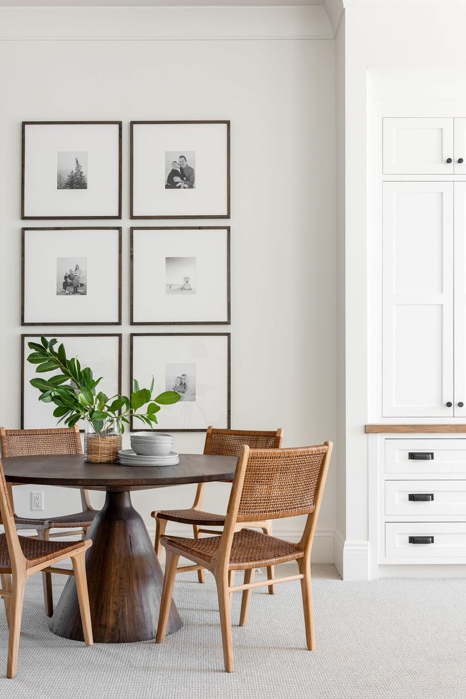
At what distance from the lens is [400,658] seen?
2.44m

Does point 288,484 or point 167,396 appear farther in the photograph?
point 167,396

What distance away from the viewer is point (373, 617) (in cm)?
289

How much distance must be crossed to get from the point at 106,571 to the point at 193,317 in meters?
1.73

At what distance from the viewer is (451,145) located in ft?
12.1

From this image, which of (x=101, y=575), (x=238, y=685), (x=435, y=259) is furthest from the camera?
(x=435, y=259)

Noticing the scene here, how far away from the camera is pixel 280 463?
2.23 metres

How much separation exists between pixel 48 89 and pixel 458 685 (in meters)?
3.75

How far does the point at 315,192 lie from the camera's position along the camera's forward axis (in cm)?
392

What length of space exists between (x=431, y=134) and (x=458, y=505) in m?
2.10

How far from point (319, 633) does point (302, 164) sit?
2.63 meters

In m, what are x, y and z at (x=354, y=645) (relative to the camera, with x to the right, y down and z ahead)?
(0.48, 1.17, 2.55)

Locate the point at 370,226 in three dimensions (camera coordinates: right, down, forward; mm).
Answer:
(787, -700, 3670)

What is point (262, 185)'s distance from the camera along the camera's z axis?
3.93 m

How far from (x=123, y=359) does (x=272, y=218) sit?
4.10 ft

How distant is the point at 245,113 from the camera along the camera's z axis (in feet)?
12.9

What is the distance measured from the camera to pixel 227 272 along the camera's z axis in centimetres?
390

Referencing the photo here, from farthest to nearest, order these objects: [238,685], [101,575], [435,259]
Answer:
[435,259]
[101,575]
[238,685]

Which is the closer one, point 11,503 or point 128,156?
point 11,503

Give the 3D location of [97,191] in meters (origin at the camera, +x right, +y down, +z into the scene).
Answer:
(-0.83, -0.96, 3.91)

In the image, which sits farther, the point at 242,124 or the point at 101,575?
the point at 242,124

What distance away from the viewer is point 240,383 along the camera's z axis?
12.8ft

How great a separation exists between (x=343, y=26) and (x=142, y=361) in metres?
2.25
